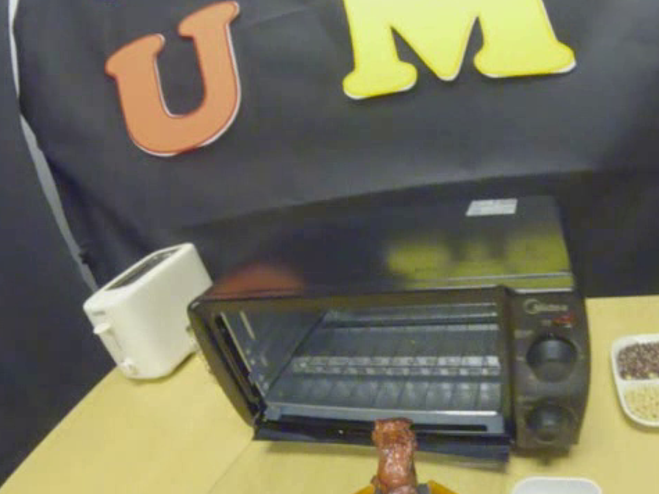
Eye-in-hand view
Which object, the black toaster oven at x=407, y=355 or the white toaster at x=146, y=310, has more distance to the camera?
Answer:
It would be the white toaster.
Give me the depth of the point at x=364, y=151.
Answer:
70.2 cm from the camera.
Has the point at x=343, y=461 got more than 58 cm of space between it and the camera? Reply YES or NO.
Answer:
NO
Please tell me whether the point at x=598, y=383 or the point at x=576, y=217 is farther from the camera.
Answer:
The point at x=576, y=217 is further away.
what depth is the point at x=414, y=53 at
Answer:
Close to 62.0 cm.
